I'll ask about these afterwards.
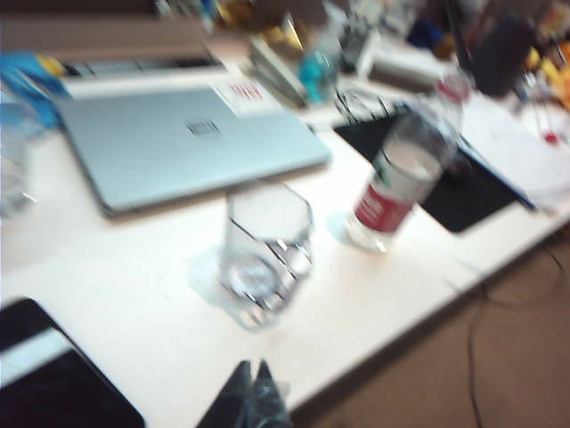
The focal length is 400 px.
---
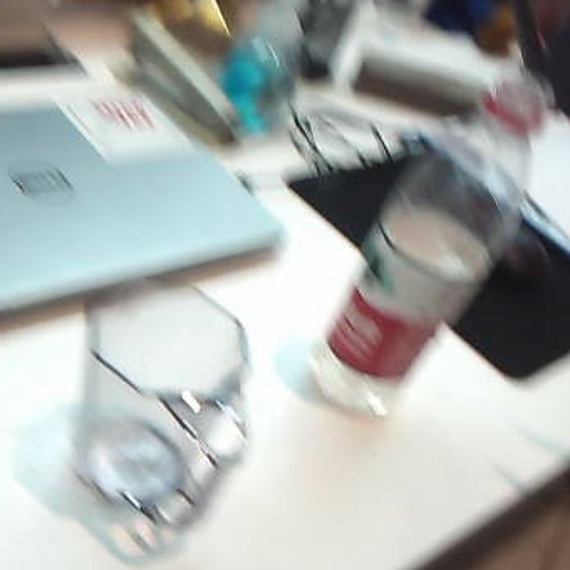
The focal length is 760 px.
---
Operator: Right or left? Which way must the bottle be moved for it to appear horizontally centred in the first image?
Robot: Left
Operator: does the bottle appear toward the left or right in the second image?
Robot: Right
